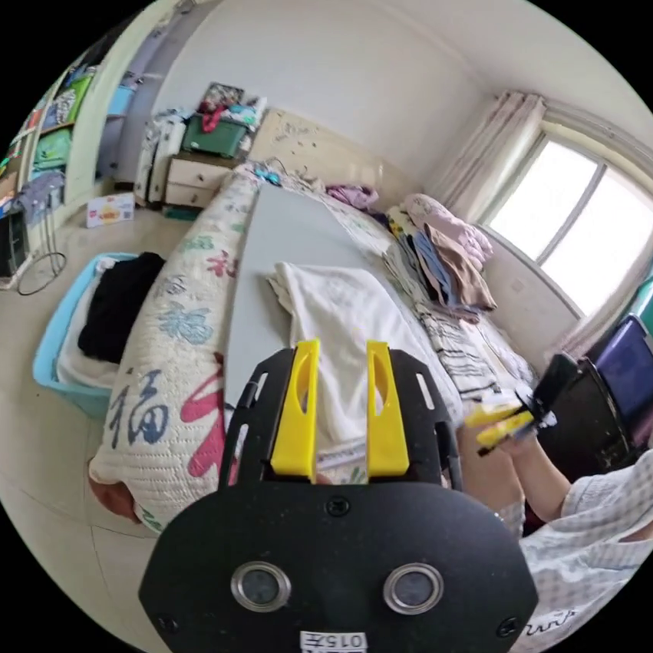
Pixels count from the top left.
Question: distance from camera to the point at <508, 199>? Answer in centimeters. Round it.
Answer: It's 151 centimeters away.

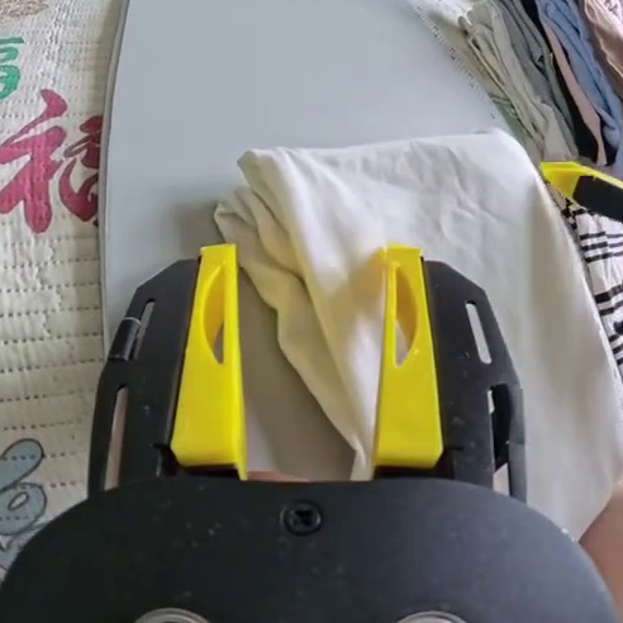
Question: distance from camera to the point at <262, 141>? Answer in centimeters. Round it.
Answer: It's 22 centimeters away.

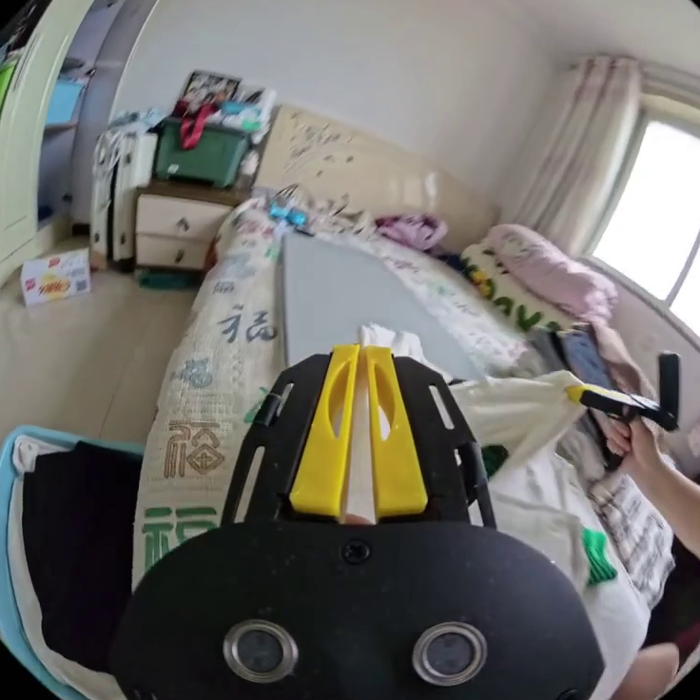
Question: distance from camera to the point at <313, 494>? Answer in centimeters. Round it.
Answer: It's 6 centimeters away.

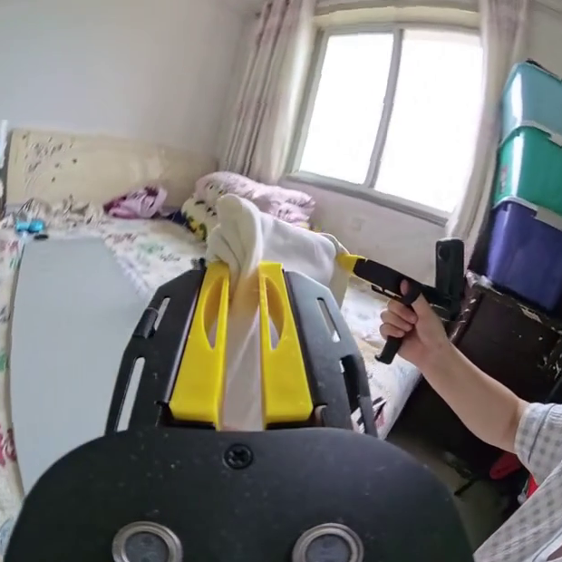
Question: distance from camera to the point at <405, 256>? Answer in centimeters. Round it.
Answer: It's 162 centimeters away.

